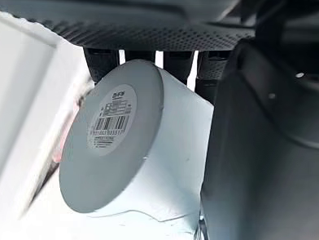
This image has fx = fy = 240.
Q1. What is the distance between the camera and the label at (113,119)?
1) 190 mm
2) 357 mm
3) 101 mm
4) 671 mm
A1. 3

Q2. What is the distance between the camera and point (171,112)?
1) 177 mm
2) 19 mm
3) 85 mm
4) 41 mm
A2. 3

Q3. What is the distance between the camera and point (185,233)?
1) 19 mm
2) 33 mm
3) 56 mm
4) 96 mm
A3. 4

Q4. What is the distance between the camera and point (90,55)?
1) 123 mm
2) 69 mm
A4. 1

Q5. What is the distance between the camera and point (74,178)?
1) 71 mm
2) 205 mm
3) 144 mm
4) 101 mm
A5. 4

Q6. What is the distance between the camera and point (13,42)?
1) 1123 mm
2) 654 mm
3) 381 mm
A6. 3

